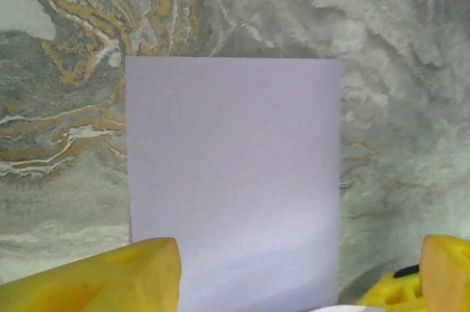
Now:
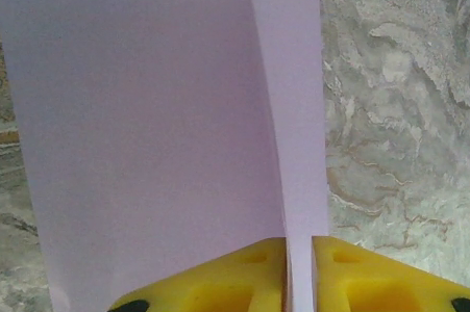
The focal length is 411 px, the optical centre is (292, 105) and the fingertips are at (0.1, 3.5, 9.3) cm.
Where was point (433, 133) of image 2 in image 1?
[400, 98]
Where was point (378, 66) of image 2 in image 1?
[328, 37]
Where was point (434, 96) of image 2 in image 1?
[396, 60]
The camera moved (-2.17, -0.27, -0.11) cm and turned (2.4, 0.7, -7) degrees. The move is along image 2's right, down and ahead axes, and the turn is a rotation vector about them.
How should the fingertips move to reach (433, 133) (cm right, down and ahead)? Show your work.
In image 1: (400, 98)
Lens distortion: small
Corrected for the turn = (400, 98) rotated by (-2.4, -0.7, 7) degrees = (394, 128)
Disparity in x = 394 - 433 = -39 px
Pixels from centre = 394 - 292 = 102 px
Depth = (focal length * move right - pixels from centre * move ahead) / disparity = (411 * (-2.17) - 102 * (-0.11)) / (-39) = (-891.87 - (-11.22)) / (-39) = -880.65 / (-39) = 22.6 cm
Right of the camera = (x - centre x) * depth / focal length = (433 - 292) * 22.6 / 411 = 7.8 cm
Down from the camera = (y - centre y) * depth / focal length = (133 - 105) * 22.6 / 411 = 1.5 cm
From the fingertips = (right, down, depth) - fingertips = (7.8, 1.5, 22.6) - (0.1, 3.5, 9.3) = (7.7, -2.0, 13.3) cm
Between the fingers? no
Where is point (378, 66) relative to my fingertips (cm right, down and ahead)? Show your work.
In image 1: (328, 37)
Lens distortion: small
Corrected for the turn = (328, 37) rotated by (-2.4, -0.7, 7) degrees = (330, 59)
Disparity in x = 330 - 378 = -48 px
Pixels from centre = 330 - 292 = 38 px
Depth = (focal length * move right - pixels from centre * move ahead) / disparity = (411 * (-2.17) - 38 * (-0.11)) / (-48) = (-891.87 - (-4.18)) / (-48) = -887.69 / (-48) = 18.5 cm
Right of the camera = (x - centre x) * depth / focal length = (378 - 292) * 18.5 / 411 = 3.9 cm
Down from the camera = (y - centre y) * depth / focal length = (66 - 105) * 18.5 / 411 = -1.8 cm
From the fingertips = (right, down, depth) - fingertips = (3.9, -1.8, 18.5) - (0.1, 3.5, 9.3) = (3.8, -5.3, 9.2) cm
Between the fingers? no
